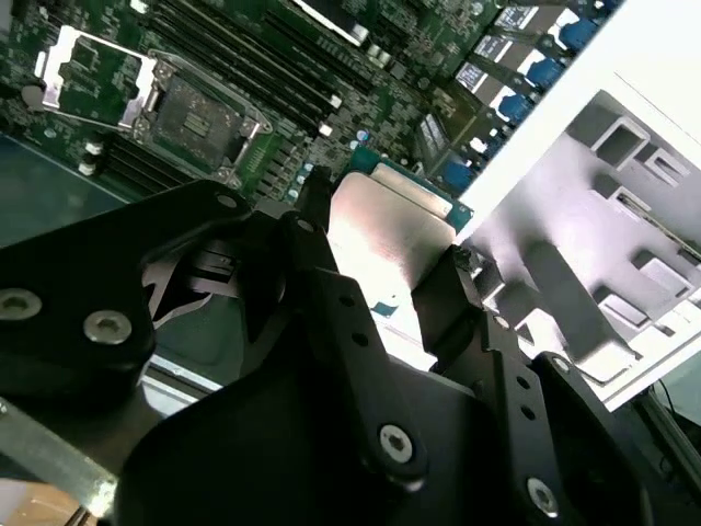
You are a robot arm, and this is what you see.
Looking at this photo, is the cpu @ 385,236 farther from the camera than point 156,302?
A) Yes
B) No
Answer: A) Yes
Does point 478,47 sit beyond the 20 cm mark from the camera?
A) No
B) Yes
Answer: B) Yes
